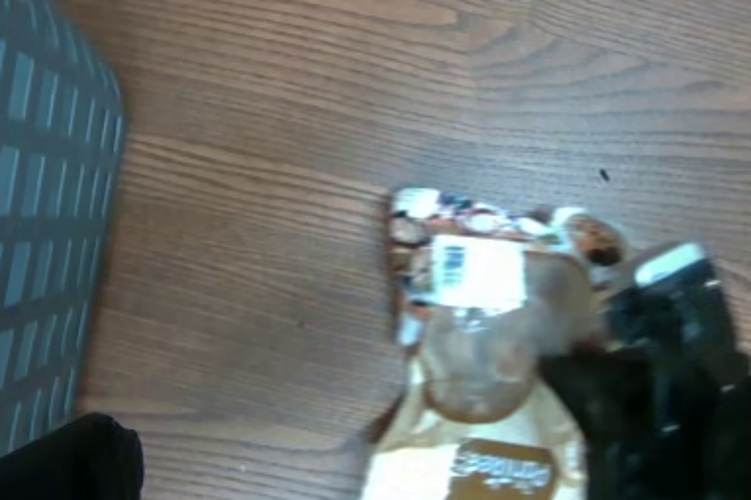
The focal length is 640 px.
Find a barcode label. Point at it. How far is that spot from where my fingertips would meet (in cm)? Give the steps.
Where the fingertips would meet: pixel (430, 455), depth ≈ 9.5 cm
Barcode label: pixel (479, 265), depth ≈ 39.8 cm
Forward = object depth - fingertip depth = 39.8 - 9.5 = 30.3 cm
Right of the fingertips ≈ 2.7 cm
Down from the fingertips ≈ -1.1 cm
Total distance = √(forward² + right² + down²) = √(30.3² + 2.7² + (-1.1)²) = 30.4 cm
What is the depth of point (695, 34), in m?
0.425
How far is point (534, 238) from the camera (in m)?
0.408
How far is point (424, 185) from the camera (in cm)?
40.7
